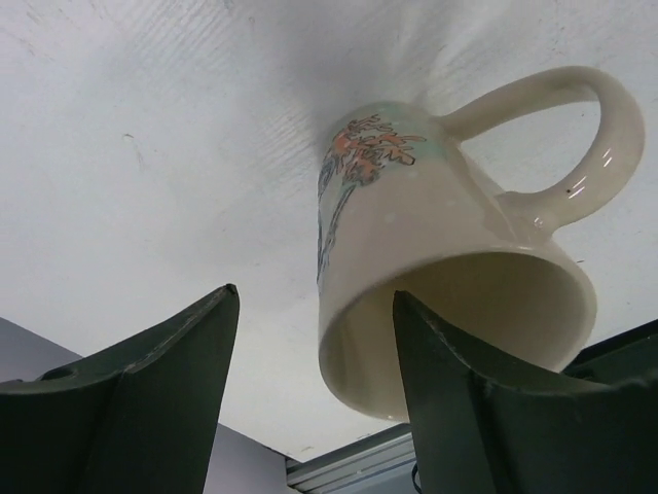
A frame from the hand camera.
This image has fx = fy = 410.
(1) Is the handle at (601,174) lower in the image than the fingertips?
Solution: no
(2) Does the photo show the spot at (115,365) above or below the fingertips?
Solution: below
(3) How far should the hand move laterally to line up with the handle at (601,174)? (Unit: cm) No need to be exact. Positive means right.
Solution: +9
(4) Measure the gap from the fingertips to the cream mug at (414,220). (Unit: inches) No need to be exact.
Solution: 2
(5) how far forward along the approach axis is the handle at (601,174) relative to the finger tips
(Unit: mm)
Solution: 13
